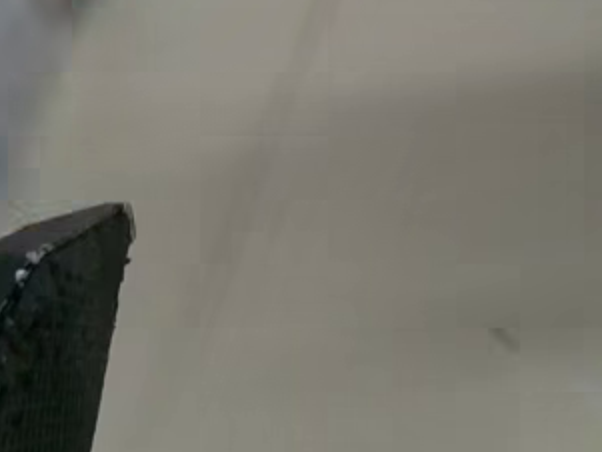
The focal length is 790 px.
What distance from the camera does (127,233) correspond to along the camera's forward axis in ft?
0.34

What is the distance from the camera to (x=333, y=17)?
0.30 m

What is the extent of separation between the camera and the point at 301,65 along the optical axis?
28.5 cm

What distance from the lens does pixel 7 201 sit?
296 millimetres

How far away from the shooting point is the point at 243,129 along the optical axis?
27.5 centimetres

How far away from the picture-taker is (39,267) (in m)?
0.07

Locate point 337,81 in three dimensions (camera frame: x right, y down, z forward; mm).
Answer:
(13, -51, 273)

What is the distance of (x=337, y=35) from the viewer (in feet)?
0.94

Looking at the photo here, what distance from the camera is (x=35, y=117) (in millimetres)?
317

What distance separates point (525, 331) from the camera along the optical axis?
0.17 m
